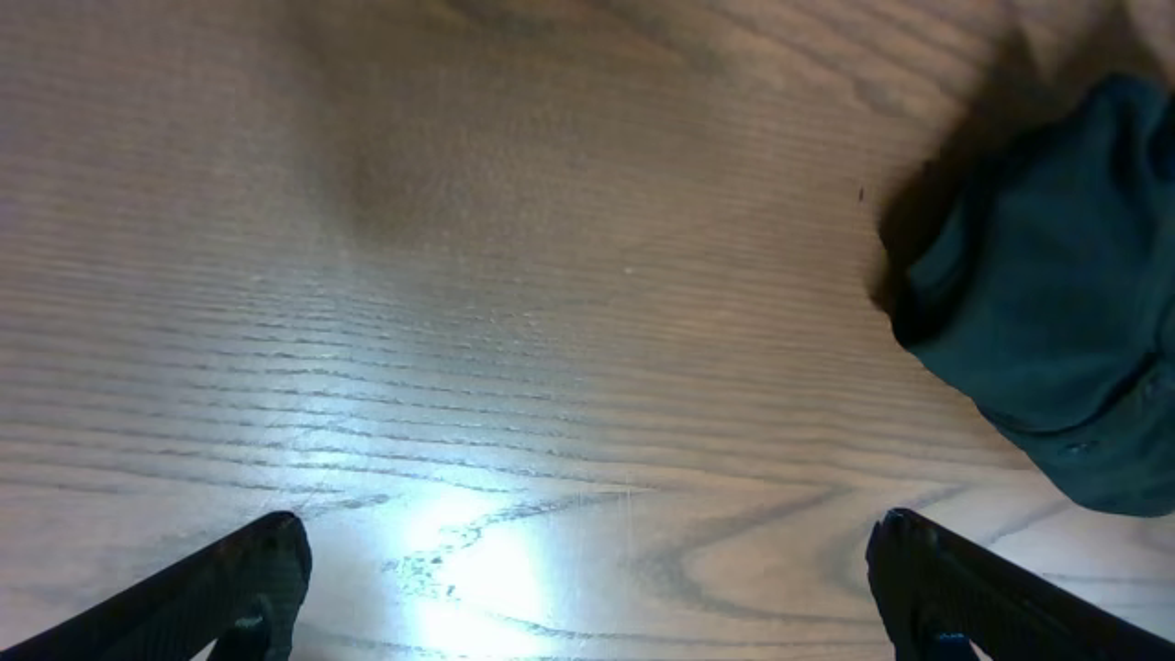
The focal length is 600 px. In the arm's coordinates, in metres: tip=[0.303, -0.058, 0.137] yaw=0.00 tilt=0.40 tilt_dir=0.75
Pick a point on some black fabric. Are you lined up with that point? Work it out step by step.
Black fabric: at (1034, 303)
Spot straight below the gripper: (478, 348)
Offset right in the picture ~ 0.230 m
Offset up in the picture ~ 0.019 m
Picture right, in the arm's axes = (cos(yaw), sin(yaw)) = (cos(0.00), sin(0.00)) = (1.000, 0.000)
Picture up, in the arm's axes = (-sin(yaw), cos(yaw)) = (0.000, 1.000)
Move = offset right * picture right + offset up * picture up = 0.230 * (1.000, 0.000) + 0.019 * (0.000, 1.000) = (0.230, 0.019) m
New position = tip + move = (0.303, -0.058) + (0.230, 0.019) = (0.533, -0.039) m
Distance to move = sqrt(0.230**2 + 0.019**2) = 0.231 m
Lined up (within 0.02 m)? 0.231 >= 0.02, so no
